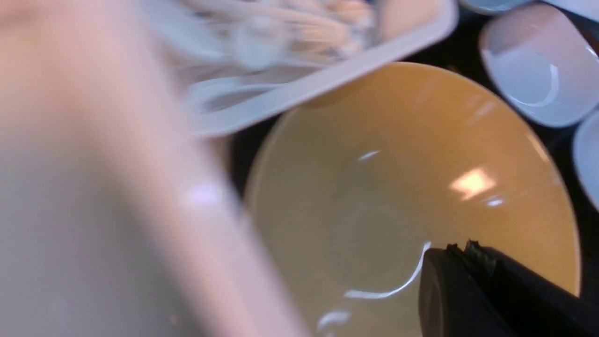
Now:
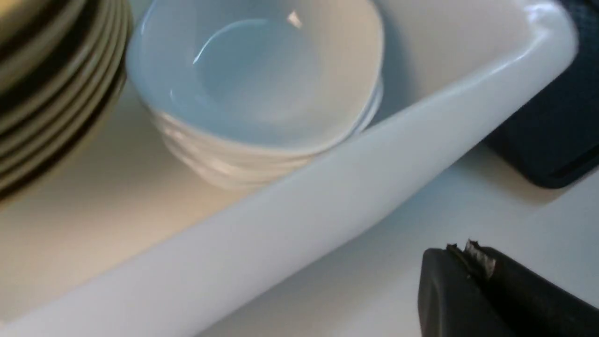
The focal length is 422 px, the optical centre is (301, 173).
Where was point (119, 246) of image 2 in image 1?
out of view
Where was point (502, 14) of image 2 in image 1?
out of view
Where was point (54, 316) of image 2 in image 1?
out of view
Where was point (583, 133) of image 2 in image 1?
out of view
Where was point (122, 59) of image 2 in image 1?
out of view
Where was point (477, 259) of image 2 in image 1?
on the gripper
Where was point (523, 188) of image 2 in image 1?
out of view
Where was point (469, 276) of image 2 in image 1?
on the gripper
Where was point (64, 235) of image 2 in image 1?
out of view
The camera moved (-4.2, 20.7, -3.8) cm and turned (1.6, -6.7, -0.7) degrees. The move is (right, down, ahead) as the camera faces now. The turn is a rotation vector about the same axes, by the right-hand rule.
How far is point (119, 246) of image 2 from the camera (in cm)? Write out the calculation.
In image 1: out of view, so can't triangulate
Depth ≈ 27.2 cm
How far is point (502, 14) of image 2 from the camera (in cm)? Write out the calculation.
In image 1: out of view, so can't triangulate
Depth ≈ 18.9 cm
